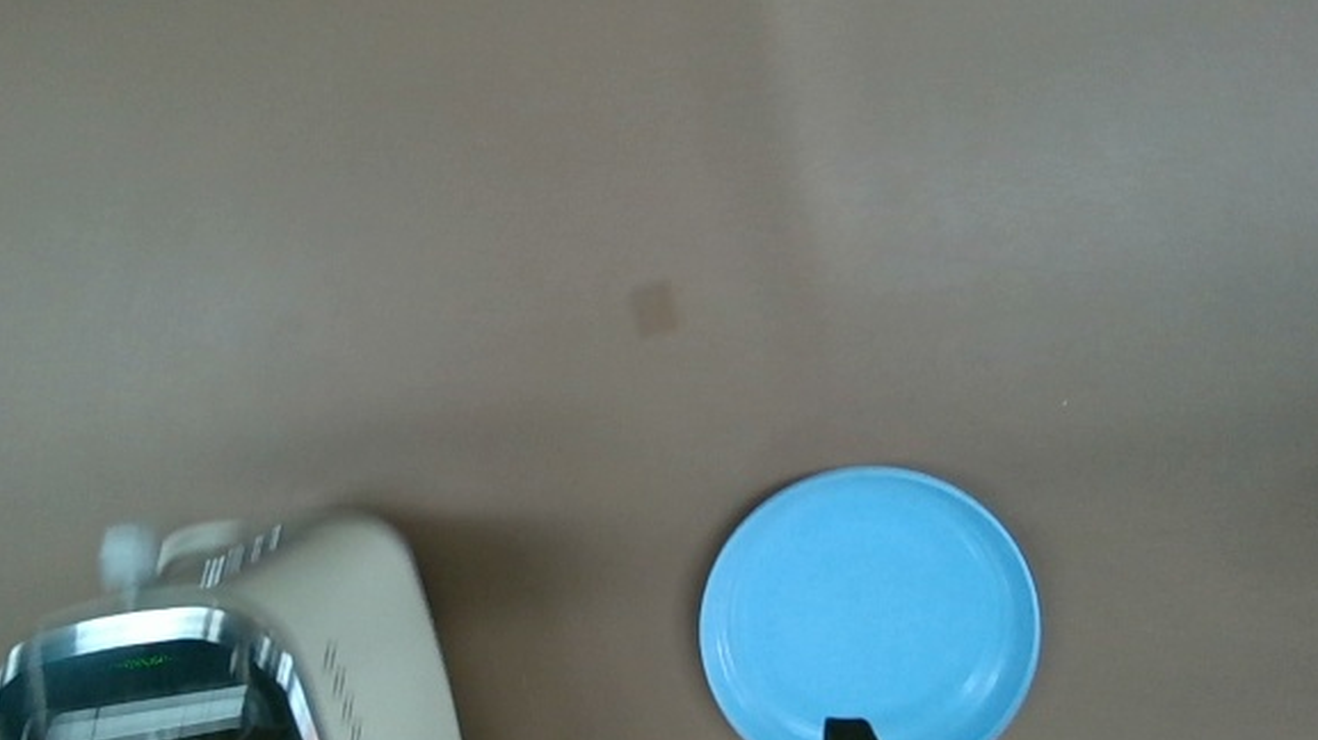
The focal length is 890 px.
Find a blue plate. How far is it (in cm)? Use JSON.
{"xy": [873, 597], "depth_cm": 53.3}
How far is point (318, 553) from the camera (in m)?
0.472
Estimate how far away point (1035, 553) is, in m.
0.528
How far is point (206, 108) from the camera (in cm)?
53.0
